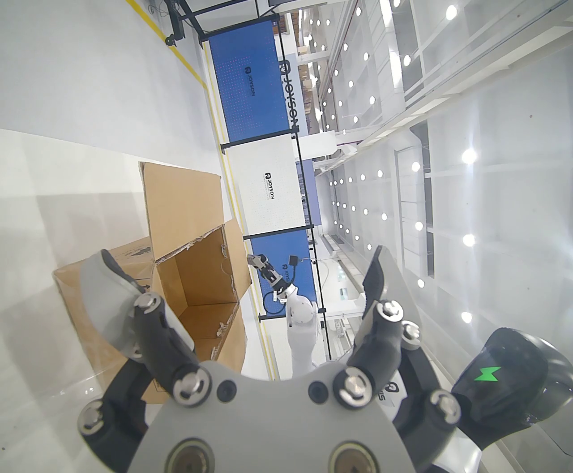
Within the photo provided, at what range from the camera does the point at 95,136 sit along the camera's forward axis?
0.984 meters

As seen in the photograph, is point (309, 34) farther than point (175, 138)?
Yes

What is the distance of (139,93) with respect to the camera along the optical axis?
136.6cm

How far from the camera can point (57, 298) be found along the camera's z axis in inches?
10.35

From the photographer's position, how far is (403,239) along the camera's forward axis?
5705mm

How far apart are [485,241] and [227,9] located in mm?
5113

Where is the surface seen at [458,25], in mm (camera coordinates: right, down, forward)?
(2998, -3483, 3004)

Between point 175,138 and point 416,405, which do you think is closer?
point 416,405

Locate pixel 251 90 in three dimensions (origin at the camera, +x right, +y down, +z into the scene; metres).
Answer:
(-0.266, -1.800, 2.514)

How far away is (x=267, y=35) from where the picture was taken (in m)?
2.347

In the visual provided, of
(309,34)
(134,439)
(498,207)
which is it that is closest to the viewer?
(134,439)

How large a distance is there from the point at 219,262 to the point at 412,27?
6.343m

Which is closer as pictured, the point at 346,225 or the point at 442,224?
the point at 442,224

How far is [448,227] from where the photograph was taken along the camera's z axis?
4.322 metres

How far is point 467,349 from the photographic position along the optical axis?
4.080 meters

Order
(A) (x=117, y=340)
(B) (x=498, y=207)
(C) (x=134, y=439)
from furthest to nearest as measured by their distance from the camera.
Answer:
1. (B) (x=498, y=207)
2. (A) (x=117, y=340)
3. (C) (x=134, y=439)

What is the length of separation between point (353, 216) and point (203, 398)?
8.230 meters

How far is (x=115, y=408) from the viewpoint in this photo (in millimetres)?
67

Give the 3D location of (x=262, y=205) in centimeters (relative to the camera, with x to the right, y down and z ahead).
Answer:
(-13.9, -46.1, 282.1)

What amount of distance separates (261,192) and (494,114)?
3764mm

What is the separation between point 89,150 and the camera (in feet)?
1.160

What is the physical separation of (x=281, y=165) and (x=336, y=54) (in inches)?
244.01

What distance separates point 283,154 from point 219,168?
0.845m
